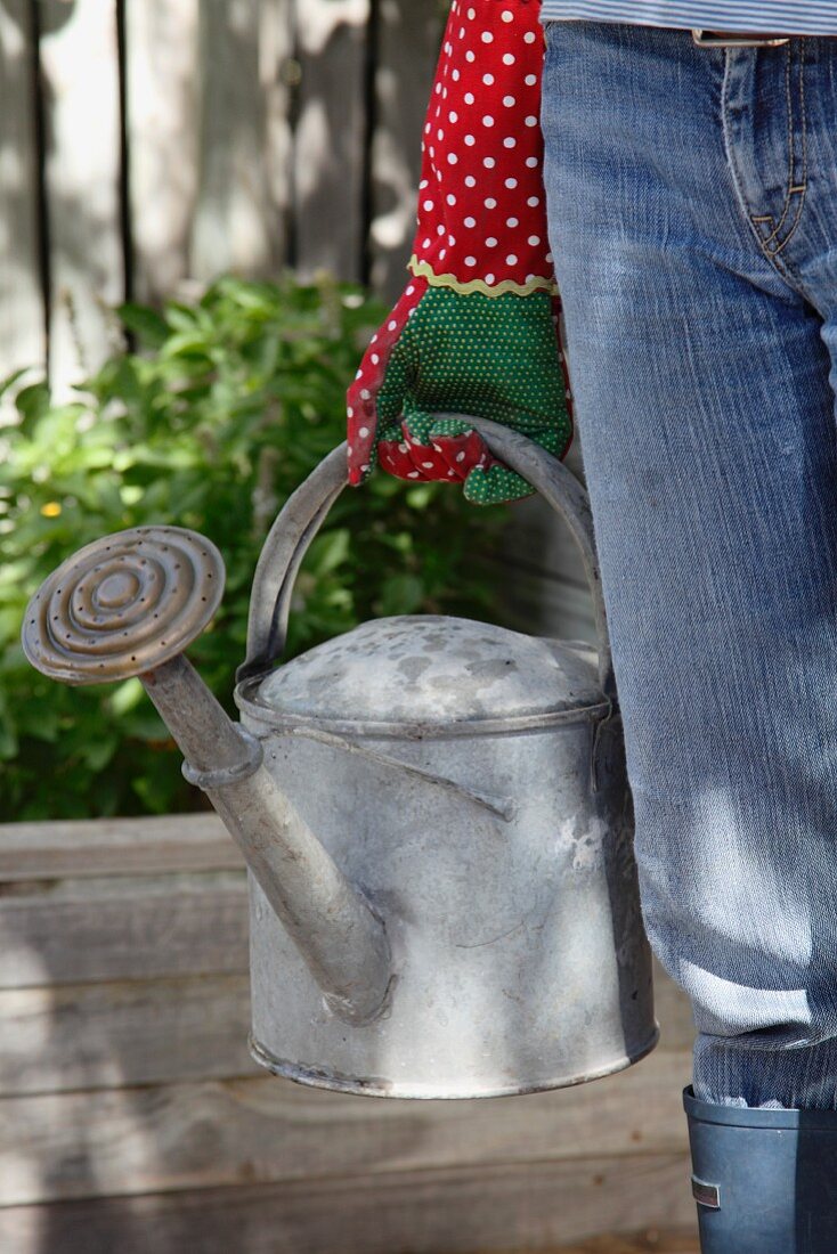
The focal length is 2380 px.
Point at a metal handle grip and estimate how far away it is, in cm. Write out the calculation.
Position in the image: (332, 486)
Endpoints: (257, 568), (587, 504)
Span in the image = √((587 - 257)² + (568 - 504)²) = 336 px
Real span ≈ 21.5 cm
Depth = focal length · real span / span in the image = 2380 · 21.5 / 336 = 152.3 cm
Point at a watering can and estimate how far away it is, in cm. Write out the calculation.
Position in the image: (395, 812)
Endpoints: (173, 530), (604, 1073)
Span in the image = √((604 - 173)² + (1073 - 530)²) = 693 px
Real span ≈ 42.1 cm
Depth = focal length · real span / span in the image = 2380 · 42.1 / 693 = 144.6 cm
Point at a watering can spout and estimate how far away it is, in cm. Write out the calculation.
Position in the image: (226, 760)
Endpoints: (87, 546), (380, 1012)
Span in the image = √((380 - 87)² + (1012 - 546)²) = 550 px
Real span ≈ 30.3 cm
Depth = focal length · real span / span in the image = 2380 · 30.3 / 550 = 131.1 cm
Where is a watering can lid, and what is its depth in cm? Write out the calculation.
Position in the image: (435, 675)
Endpoints: (263, 680), (595, 669)
Span in the image = √((595 - 263)² + (680 - 669)²) = 332 px
Real span ≈ 20.4 cm
Depth = focal length · real span / span in the image = 2380 · 20.4 / 332 = 146.2 cm
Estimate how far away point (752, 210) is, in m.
1.239
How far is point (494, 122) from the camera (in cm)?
140.2
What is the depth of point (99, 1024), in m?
1.895
